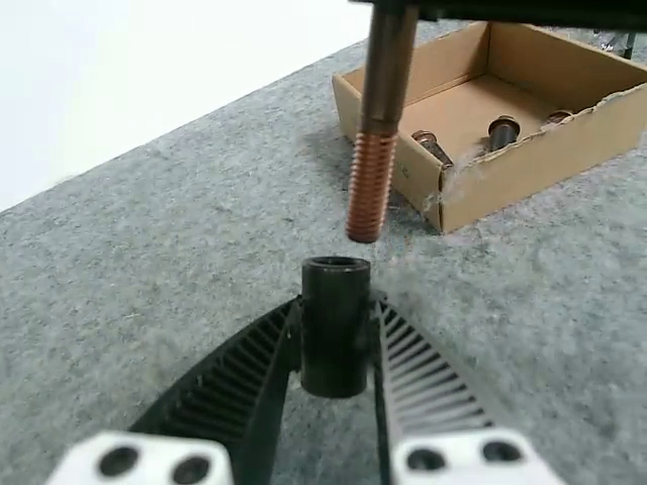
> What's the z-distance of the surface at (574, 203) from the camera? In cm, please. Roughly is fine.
27cm.
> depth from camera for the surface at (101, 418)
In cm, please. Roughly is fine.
The camera is 23cm from the surface at (101, 418).
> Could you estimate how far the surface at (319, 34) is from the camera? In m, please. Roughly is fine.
Approximately 0.50m.
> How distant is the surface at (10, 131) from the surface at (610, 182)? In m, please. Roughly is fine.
Looks like 0.45m.
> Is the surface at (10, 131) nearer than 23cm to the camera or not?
nope
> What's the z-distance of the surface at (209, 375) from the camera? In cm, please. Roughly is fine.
I'd say 10cm.
